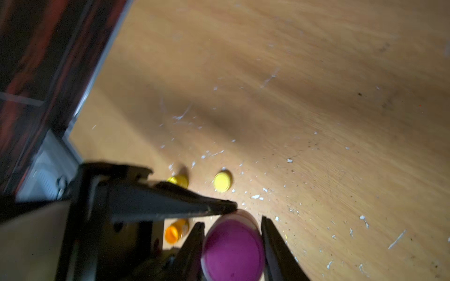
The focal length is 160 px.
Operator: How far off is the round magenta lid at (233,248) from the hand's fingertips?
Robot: 1.7 cm.
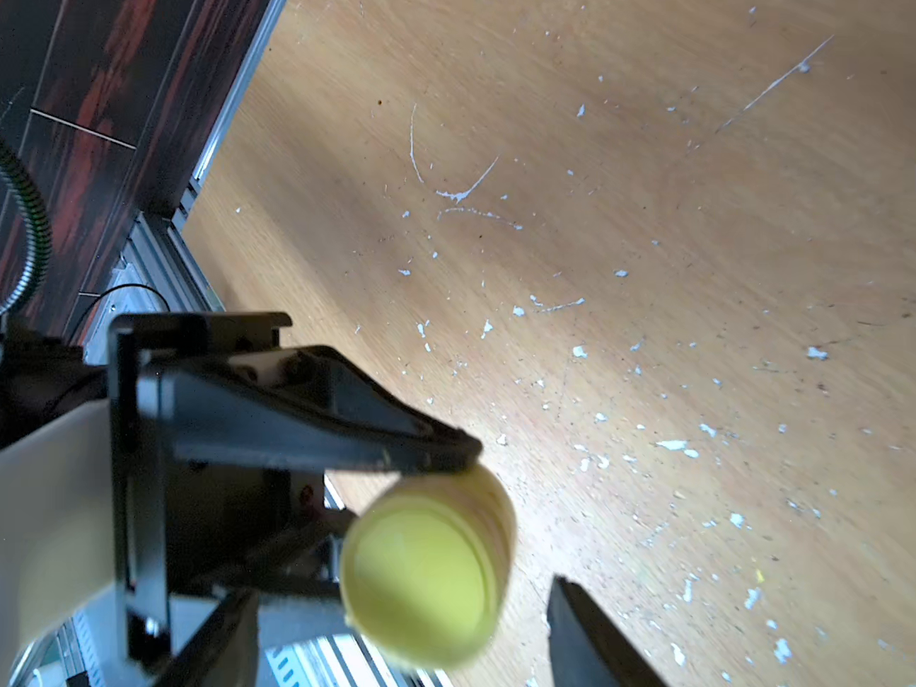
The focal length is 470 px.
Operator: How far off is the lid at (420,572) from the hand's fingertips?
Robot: 1.0 cm.
